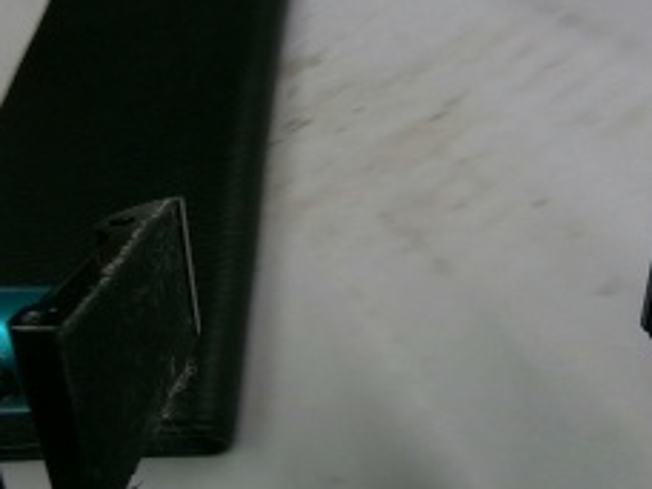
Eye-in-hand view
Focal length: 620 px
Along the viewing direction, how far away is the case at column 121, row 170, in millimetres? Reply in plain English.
184 millimetres.
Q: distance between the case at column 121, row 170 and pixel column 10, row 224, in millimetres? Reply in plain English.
Around 34 millimetres, point to point.
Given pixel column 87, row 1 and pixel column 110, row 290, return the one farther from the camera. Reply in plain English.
It's pixel column 87, row 1.
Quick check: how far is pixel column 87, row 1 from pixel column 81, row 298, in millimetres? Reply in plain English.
They're about 203 millimetres apart.
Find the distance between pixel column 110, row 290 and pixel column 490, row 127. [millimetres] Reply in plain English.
Straight line: 136 millimetres.
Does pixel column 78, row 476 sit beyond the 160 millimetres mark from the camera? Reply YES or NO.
NO.
